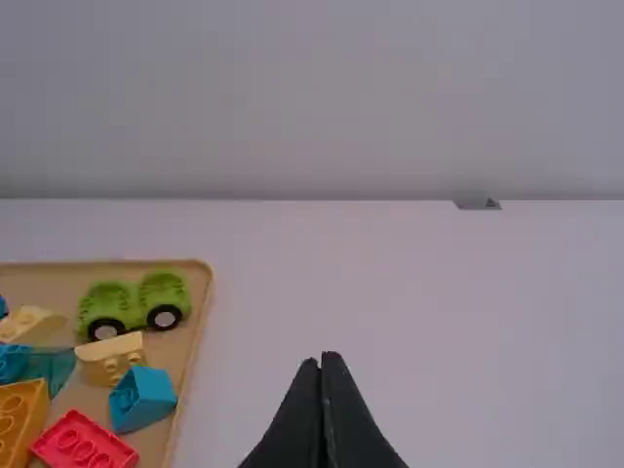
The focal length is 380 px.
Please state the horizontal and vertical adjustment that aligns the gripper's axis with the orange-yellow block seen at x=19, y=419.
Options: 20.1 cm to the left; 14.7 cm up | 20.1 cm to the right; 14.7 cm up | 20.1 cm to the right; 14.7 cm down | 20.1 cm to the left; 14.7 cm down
20.1 cm to the left; 14.7 cm down
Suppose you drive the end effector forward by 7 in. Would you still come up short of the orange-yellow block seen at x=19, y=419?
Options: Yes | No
No
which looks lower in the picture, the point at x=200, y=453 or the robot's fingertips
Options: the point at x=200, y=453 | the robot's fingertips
the point at x=200, y=453
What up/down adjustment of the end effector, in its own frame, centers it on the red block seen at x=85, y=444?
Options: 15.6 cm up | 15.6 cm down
15.6 cm down
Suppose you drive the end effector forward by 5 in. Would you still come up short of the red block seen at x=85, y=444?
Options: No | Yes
No
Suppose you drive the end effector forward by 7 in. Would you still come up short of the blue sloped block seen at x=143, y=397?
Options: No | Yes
No
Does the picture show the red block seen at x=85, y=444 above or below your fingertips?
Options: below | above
below
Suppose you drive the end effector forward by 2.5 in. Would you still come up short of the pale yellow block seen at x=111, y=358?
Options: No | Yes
Yes
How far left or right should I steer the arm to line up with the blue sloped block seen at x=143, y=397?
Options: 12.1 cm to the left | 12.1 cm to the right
12.1 cm to the left
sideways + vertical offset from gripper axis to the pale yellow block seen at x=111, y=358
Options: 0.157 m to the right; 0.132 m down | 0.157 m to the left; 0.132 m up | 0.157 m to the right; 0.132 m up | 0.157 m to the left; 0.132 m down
0.157 m to the left; 0.132 m down
